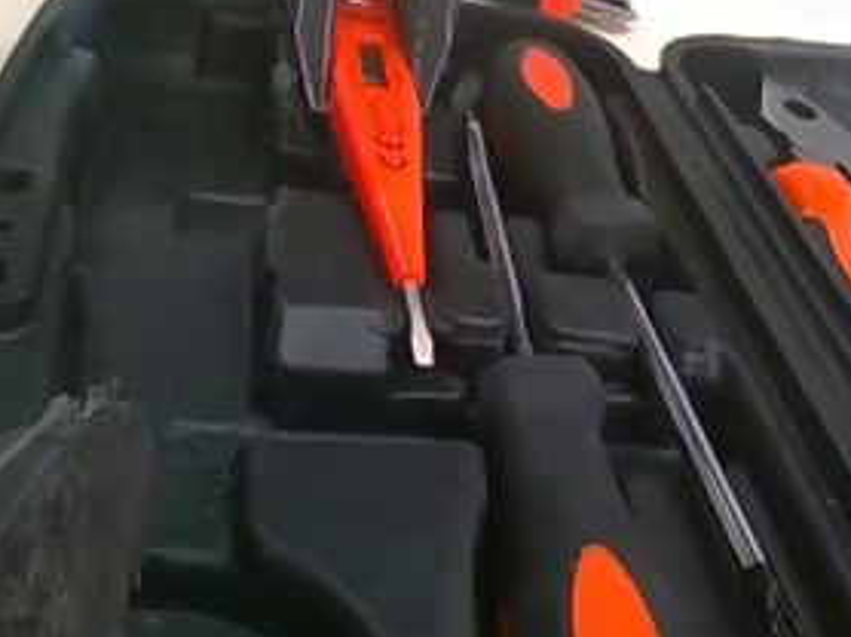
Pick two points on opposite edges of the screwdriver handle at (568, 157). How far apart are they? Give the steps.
Real size ≈ 2.7 cm
Opposite edges: (509, 185), (612, 137)
Size in pixels = sqrt((612 - 509)^2 + (185 - 137)^2) = 114 px
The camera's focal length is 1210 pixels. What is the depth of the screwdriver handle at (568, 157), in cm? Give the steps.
Distance from the camera = focal length * real size / size in pixels = 1210 * 2.7 / 114 = 28.7 cm
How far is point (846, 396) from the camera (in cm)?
21.5
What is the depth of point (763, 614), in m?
0.182
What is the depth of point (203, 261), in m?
0.246
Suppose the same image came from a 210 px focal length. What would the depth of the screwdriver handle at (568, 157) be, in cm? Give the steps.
Distance from the camera = focal length * real size / size in pixels = 210 * 2.7 / 114 = 5.0 cm
